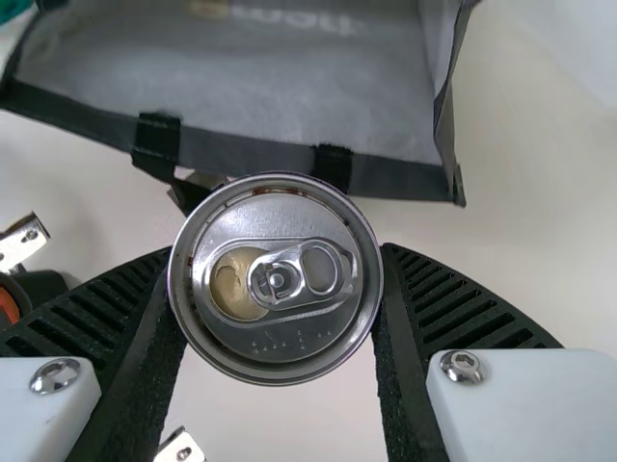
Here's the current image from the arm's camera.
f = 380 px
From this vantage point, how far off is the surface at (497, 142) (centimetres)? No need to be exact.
about 41 cm

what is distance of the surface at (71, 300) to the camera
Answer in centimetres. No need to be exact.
about 9 cm

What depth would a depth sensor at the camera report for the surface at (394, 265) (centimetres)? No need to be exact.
about 10 cm

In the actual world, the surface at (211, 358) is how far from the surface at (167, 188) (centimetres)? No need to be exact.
about 35 cm

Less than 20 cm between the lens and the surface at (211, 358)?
yes

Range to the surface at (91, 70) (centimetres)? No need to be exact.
about 23 cm

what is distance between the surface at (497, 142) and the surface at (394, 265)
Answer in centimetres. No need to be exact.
about 37 cm

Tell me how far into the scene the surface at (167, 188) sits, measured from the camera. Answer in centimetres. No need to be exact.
about 41 cm

